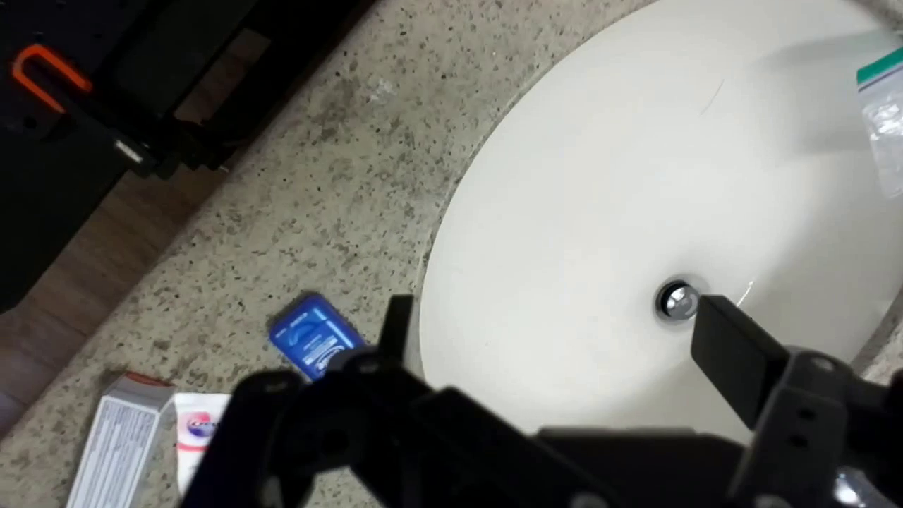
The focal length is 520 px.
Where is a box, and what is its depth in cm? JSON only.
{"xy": [136, 397], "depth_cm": 31.4}
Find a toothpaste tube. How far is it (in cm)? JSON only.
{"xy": [199, 406], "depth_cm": 34.3}
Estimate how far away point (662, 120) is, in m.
0.360
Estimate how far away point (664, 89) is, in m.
0.348
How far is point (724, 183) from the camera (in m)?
0.448
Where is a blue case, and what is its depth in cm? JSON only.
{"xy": [312, 334], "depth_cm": 32.6}
